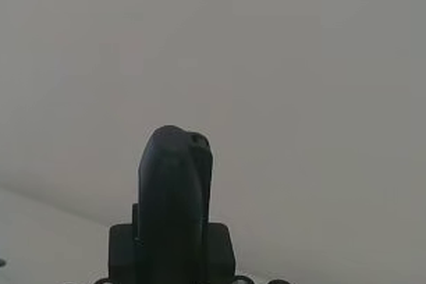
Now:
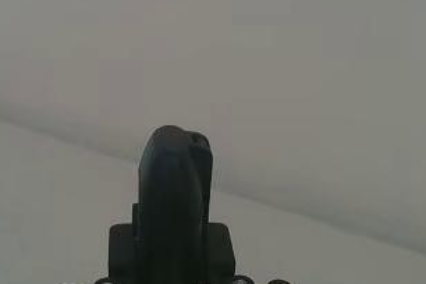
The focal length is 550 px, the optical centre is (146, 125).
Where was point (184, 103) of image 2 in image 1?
hidden
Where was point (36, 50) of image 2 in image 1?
[66, 136]
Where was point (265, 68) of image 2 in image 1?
[277, 160]
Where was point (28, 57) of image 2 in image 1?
[58, 142]
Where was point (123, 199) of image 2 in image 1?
hidden
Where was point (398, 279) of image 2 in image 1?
out of view
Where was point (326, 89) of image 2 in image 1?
[333, 180]
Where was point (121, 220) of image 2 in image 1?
out of view
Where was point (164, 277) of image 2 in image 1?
moved
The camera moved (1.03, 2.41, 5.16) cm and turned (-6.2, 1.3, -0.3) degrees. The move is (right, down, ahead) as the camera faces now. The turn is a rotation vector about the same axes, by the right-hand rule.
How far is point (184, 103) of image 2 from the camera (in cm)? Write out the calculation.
Match in image 1: hidden, so can't triangulate
Estimated depth ~ 50.2 cm
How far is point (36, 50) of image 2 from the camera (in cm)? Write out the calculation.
Match in image 1: (66, 136)
Lens distortion: small
Corrected for the turn = (66, 136) rotated by (6.2, -1.3, 0.3) degrees = (53, 76)
Shift in y = 76 - 50 = 26 px
Pixels from centre = 76 - 125 = -49 px
Depth = (focal length * move down - pixels from centre * move ahead) / shift = (550 * 2.41 - (-49) * 5.16) / 26 = (1325.5 - (-252.84)) / 26 = 1578.34 / 26 = 60.7 cm
